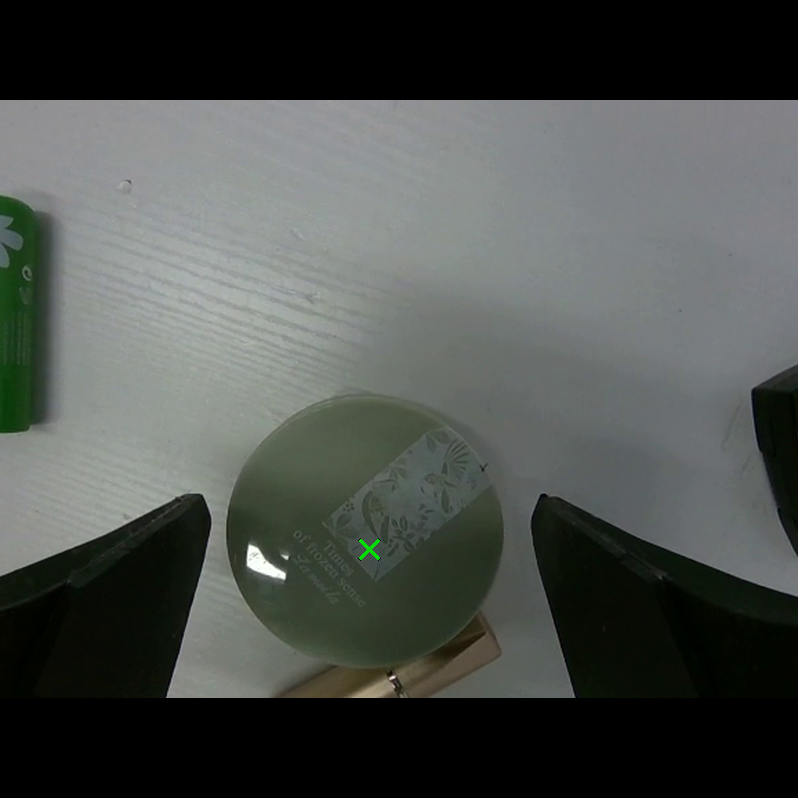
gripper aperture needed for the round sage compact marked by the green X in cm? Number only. 7.4
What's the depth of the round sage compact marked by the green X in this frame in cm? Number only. 14.7
